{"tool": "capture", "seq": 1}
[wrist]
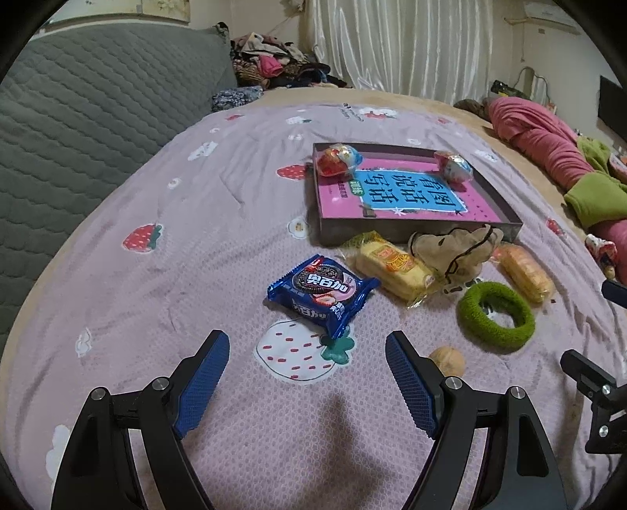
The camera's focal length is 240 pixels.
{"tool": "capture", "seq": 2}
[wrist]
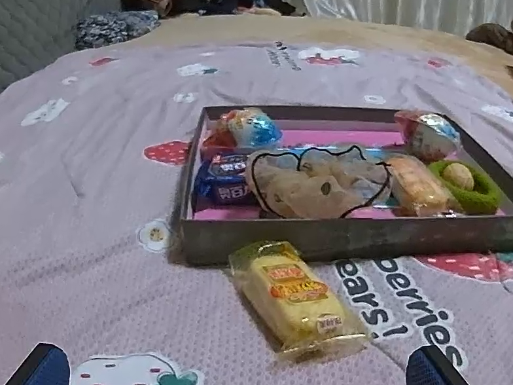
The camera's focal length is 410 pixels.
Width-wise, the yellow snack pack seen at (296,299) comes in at 4.4 centimeters.
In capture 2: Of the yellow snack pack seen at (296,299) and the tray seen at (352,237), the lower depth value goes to the yellow snack pack.
